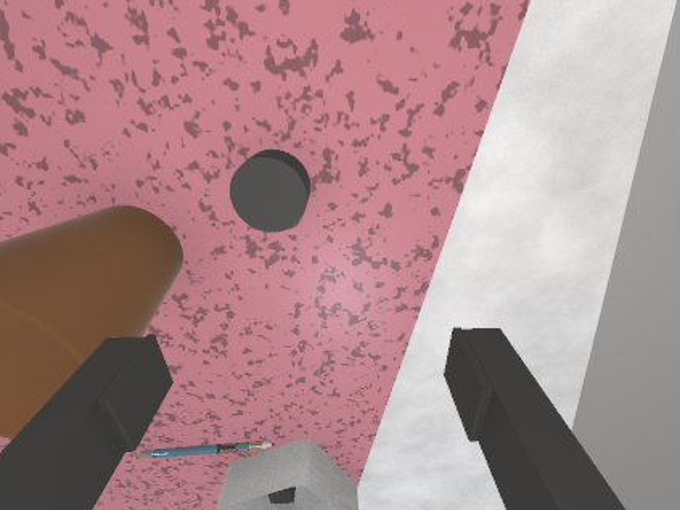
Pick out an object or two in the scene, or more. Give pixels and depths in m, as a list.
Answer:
- pen (204, 449): 0.307 m
- cylinder (270, 190): 0.168 m
- cup (53, 290): 0.117 m

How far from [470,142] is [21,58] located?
232 millimetres

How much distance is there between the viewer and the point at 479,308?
9.16 inches

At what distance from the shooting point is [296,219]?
0.18 metres

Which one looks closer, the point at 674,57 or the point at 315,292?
the point at 315,292

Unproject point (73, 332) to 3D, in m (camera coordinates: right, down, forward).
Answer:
(-0.096, 0.028, 0.114)

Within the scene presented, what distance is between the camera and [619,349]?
3.710ft

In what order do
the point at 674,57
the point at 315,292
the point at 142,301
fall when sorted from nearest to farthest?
the point at 142,301 < the point at 315,292 < the point at 674,57

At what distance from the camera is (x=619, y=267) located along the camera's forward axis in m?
0.97

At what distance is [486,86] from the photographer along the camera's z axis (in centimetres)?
16.5

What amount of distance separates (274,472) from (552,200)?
32.2 cm

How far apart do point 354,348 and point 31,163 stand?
0.776 feet

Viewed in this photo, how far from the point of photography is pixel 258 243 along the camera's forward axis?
0.682ft

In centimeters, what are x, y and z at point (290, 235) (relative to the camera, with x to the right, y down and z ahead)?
(-3.2, -1.2, 20.5)

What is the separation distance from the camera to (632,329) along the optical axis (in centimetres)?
108.5

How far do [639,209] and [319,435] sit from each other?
1.07 m

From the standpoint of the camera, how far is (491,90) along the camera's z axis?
0.545 feet
